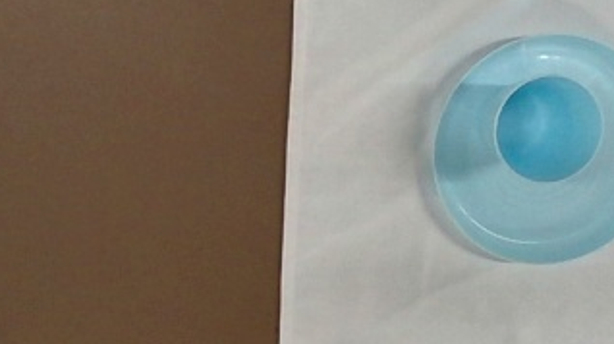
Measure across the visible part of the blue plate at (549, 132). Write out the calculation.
Physical span ≈ 18.3 cm
Opposite edges: (547, 35), (547, 261)
Span in pixels = 261 - 35 = 226 px
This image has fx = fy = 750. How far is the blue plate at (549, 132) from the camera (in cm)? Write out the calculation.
Distance = focal length * physical span / span in pixels = 750 * 18.3 / 226 = 60.7 cm
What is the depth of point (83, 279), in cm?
62.9
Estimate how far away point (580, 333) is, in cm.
63.7
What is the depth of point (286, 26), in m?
0.589
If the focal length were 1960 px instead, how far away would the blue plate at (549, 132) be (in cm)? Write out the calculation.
Distance = focal length * physical span / span in pixels = 1960 * 18.3 / 226 = 158.7 cm
